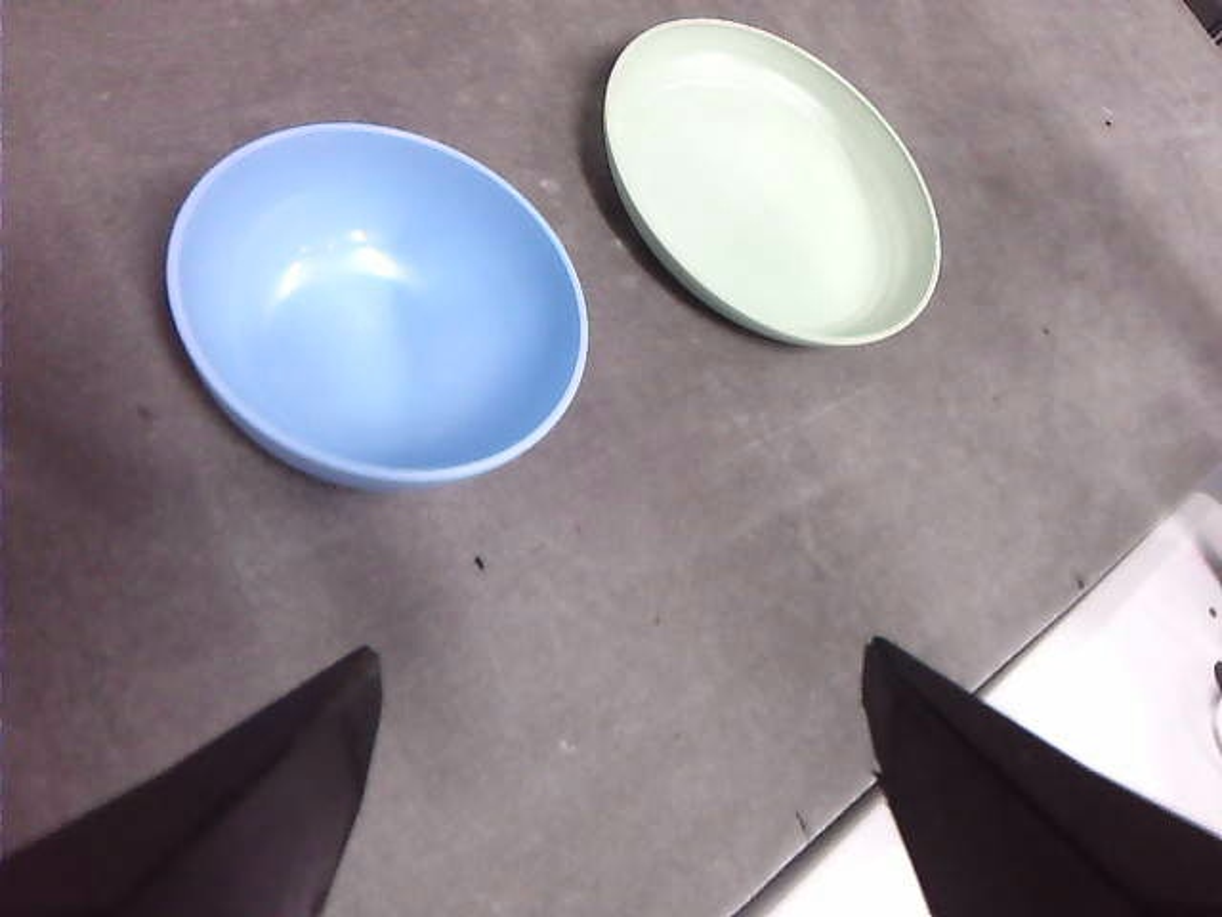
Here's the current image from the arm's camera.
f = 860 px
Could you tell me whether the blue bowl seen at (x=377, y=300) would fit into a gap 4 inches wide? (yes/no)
No
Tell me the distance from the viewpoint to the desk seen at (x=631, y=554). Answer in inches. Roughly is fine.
Around 14 inches
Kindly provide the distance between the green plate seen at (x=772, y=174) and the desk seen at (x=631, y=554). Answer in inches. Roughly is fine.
Around 10 inches
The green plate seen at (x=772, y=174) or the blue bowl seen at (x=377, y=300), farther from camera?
The green plate
